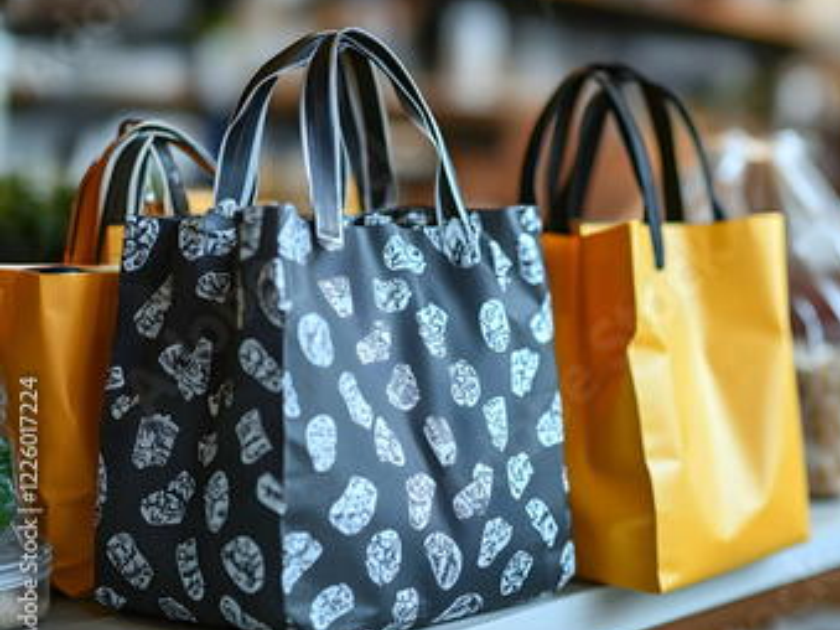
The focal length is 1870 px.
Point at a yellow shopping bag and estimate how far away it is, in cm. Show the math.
Pixel: (667, 370)
Opposite edges: (613, 68), (707, 574)
Size in the image = √((707 - 613)² + (574 - 68)²) = 515 px
True size ≈ 40.3 cm
Depth = focal length × true size / size in the image = 1870 × 40.3 / 515 = 146.3 cm
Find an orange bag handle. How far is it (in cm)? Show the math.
Pixel: (132, 177)
Opposite edges: (65, 261), (177, 130)
Size in the image = √((177 - 65)² + (261 - 130)²) = 172 px
True size ≈ 13.4 cm
Depth = focal length × true size / size in the image = 1870 × 13.4 / 172 = 145.7 cm
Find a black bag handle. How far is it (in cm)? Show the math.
Pixel: (253, 125)
Opposite edges: (216, 197), (392, 55)
Size in the image = √((392 - 216)² + (197 - 55)²) = 226 px
True size ≈ 15.9 cm
Depth = focal length × true size / size in the image = 1870 × 15.9 / 226 = 131.6 cm
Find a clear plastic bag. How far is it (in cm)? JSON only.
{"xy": [826, 311], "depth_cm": 180.7}
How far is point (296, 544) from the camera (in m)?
1.251
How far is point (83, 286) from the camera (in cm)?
137.1
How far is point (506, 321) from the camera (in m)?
1.373
